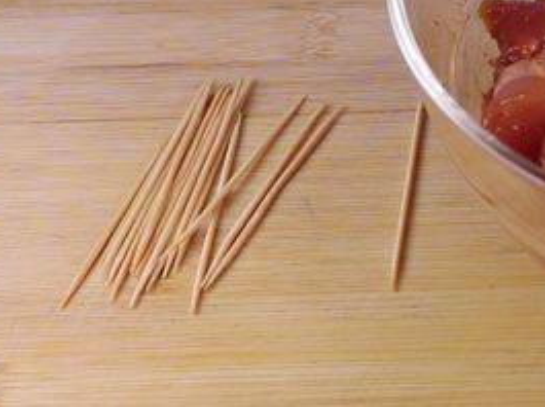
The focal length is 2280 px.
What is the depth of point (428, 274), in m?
0.524
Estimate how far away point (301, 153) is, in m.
0.555
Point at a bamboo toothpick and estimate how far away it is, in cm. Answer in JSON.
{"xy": [128, 206], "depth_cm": 54.3}
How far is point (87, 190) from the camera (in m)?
0.550
